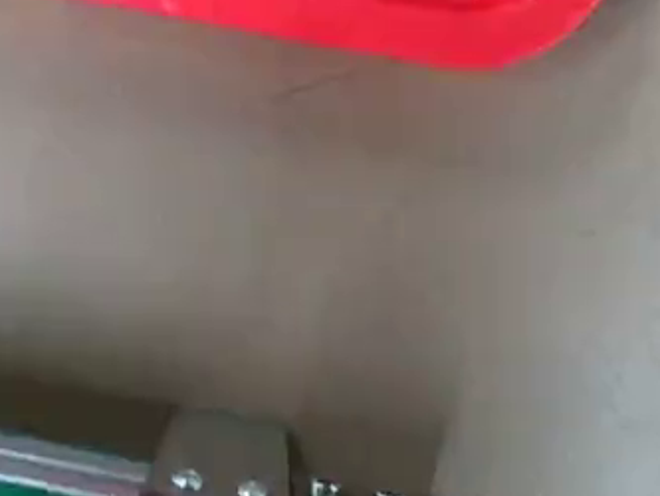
the spot at (151,139) depth value (metres) ... 0.221
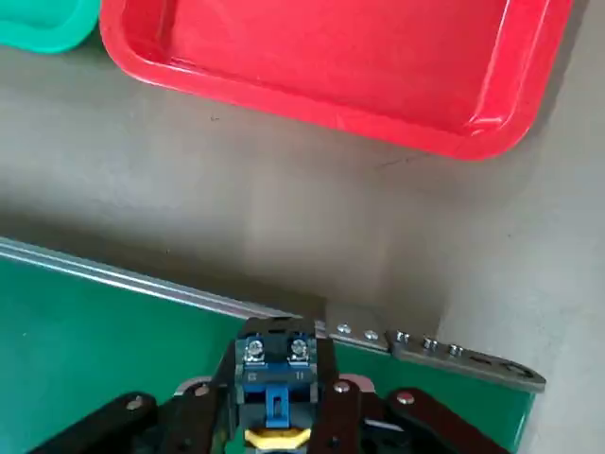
the spot at (355,383) depth value (metres) ... 0.112
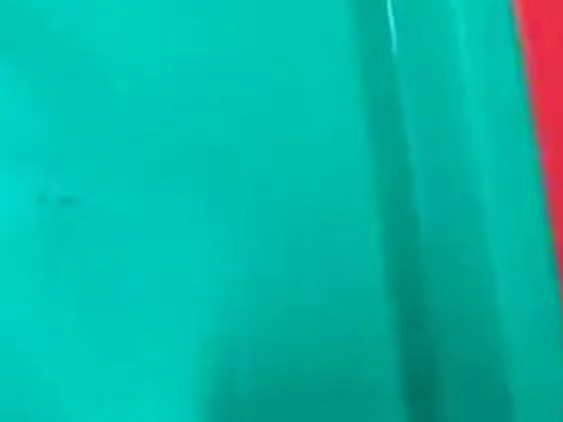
the spot at (536,0) depth value (metres) ... 0.217
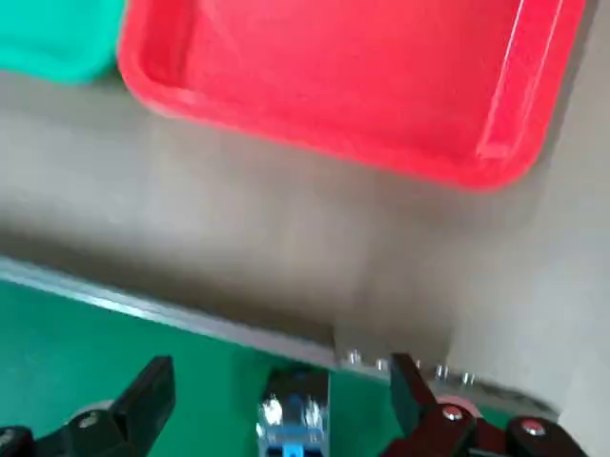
the spot at (376,297) depth value (metres) ... 0.255
